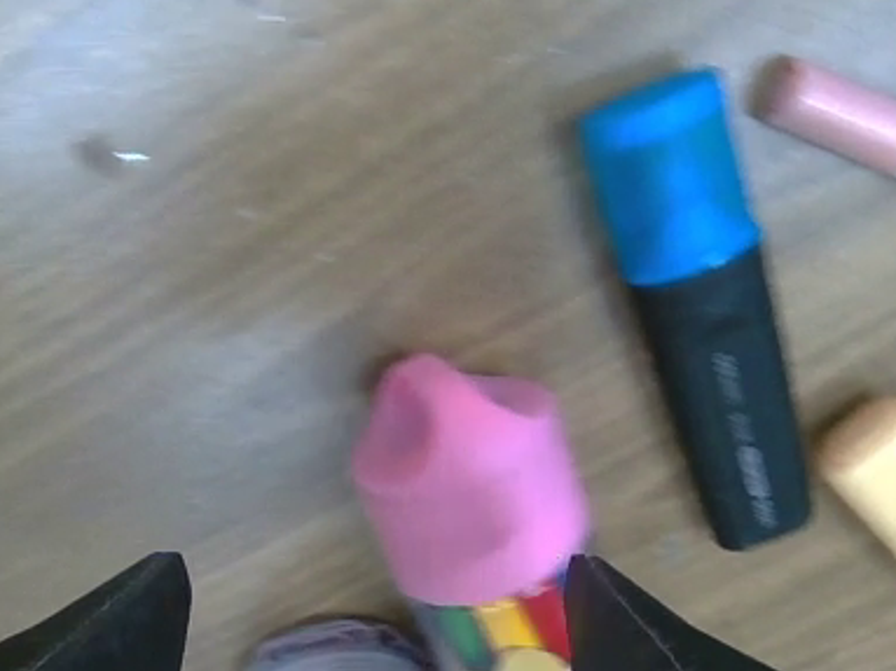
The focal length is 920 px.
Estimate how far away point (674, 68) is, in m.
0.17
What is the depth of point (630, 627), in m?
0.11
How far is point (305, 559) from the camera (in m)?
0.22
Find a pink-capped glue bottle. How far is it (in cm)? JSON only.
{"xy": [466, 480], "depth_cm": 16.5}
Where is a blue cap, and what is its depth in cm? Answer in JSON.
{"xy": [658, 153], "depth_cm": 16.1}
